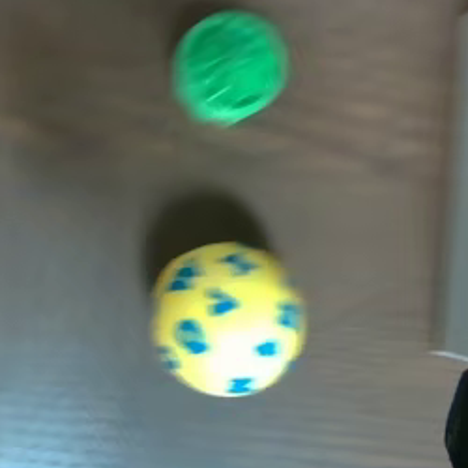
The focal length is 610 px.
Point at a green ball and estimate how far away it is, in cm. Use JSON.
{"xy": [231, 53], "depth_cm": 29.3}
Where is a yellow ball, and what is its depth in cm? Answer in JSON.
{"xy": [227, 298], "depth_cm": 24.3}
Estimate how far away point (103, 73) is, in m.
0.313
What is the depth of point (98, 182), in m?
0.306
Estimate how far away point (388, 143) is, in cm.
32.4
